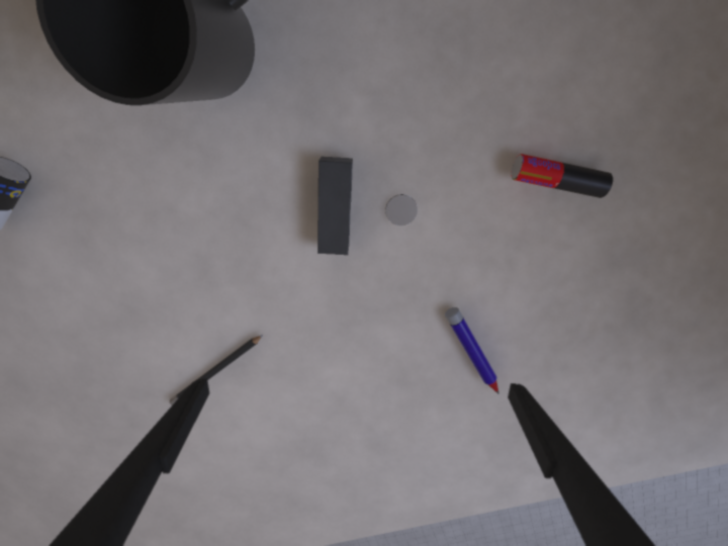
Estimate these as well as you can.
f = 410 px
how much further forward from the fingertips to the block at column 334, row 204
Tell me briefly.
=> I'd say 18.8 centimetres.
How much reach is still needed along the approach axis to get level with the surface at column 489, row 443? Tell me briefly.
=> 20.7 centimetres ahead.
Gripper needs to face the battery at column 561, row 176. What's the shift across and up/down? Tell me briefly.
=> I'd say 13.5 centimetres to the right and 2.3 centimetres up.
